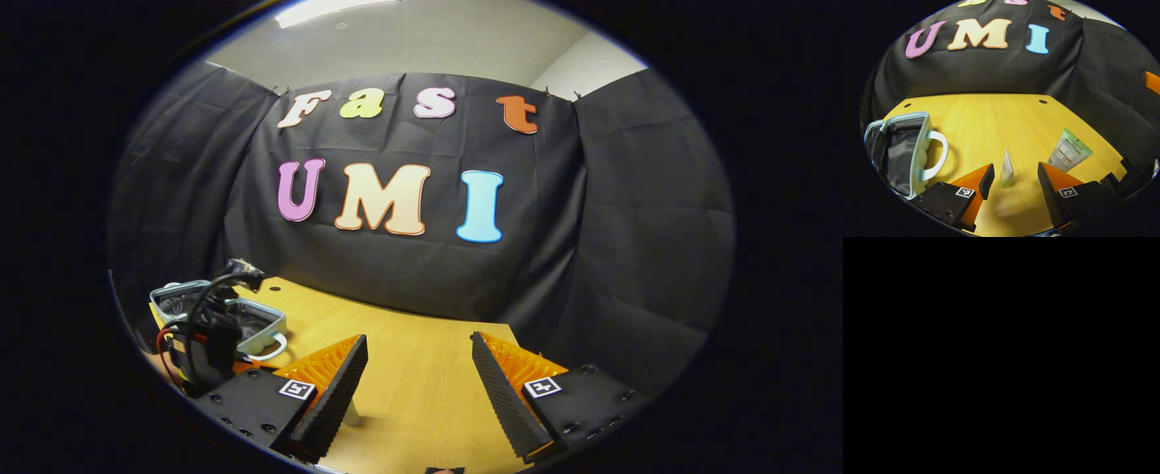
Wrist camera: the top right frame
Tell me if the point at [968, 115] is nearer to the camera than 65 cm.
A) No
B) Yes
B)
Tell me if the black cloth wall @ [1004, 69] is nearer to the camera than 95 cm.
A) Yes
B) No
A)
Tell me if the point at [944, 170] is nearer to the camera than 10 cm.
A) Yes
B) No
B)
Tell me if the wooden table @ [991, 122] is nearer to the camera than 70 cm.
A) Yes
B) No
A)
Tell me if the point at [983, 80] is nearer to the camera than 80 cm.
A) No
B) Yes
B)
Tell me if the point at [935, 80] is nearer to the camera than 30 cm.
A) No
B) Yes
A)
